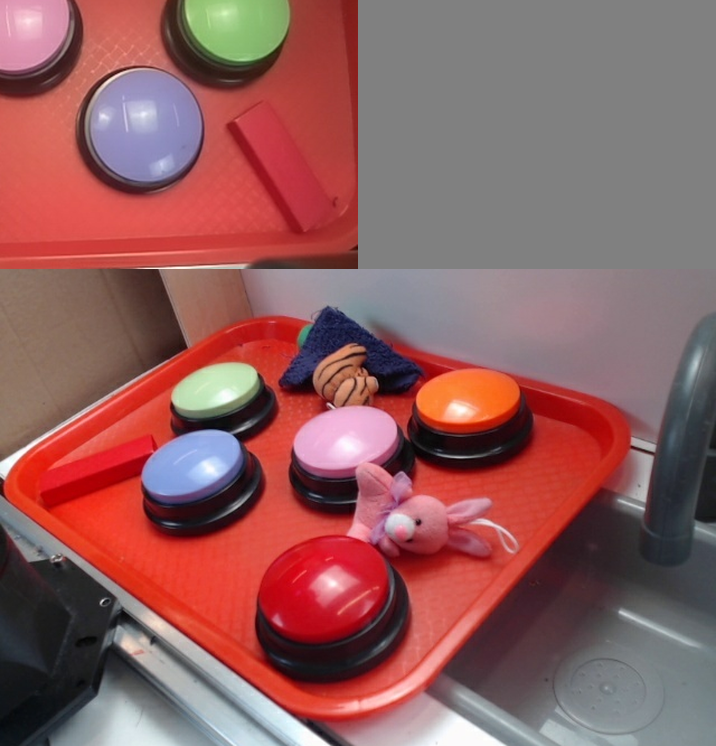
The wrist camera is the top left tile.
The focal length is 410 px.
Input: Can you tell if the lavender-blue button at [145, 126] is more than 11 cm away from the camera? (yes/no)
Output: Yes.
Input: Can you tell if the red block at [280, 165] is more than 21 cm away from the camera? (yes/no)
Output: Yes.
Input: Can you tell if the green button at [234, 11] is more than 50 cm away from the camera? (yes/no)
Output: No.
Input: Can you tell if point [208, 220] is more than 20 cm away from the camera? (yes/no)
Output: Yes.
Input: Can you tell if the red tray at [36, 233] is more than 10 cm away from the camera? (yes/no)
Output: Yes.
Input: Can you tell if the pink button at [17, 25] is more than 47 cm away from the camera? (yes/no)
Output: No.
